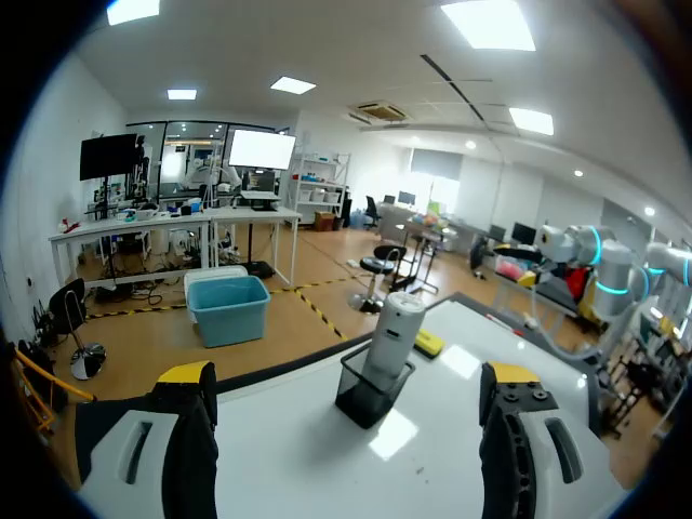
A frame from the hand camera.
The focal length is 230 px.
How far away from the viewer does the spot at pixel 217,354 sit? In centimetres, please.
I'd say 121 centimetres.
So is the spot at pixel 284,196 further from the camera than 1000 centimetres, would you say? Write 1 for yes and 0 for no.
0
How far does the spot at pixel 377,284 lie from the point of view of this shot? In centimetres, please.
The depth is 266 centimetres.
I need to know which is nearer the camera, the spot at pixel 486,227 or the spot at pixel 370,308.
The spot at pixel 370,308, by the look of it.
